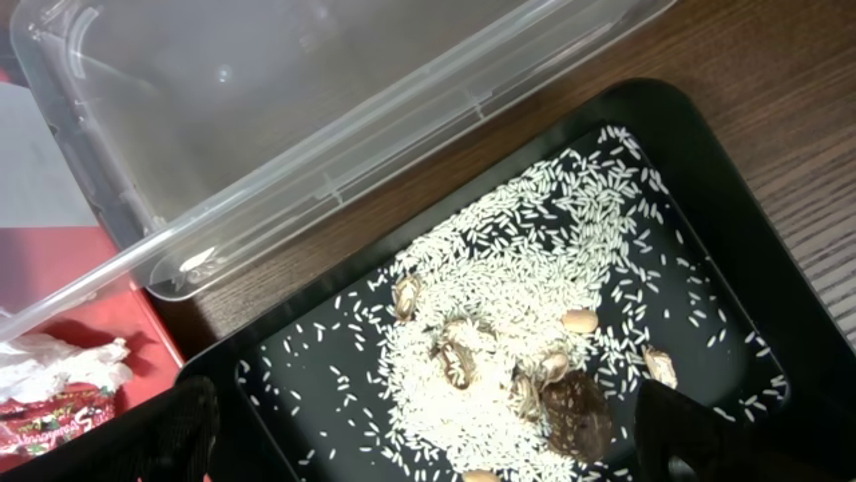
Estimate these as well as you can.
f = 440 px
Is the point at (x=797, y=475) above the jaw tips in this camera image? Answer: Nope
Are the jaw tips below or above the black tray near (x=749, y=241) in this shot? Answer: Below
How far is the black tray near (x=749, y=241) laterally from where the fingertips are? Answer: 14.0 centimeters to the right
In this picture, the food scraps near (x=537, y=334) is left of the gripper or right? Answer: Right
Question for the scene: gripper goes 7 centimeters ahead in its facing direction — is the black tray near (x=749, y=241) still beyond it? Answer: Yep
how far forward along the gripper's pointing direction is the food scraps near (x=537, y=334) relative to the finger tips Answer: 11.0 centimeters
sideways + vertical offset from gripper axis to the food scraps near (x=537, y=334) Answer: 5.7 centimeters to the right, 6.4 centimeters down
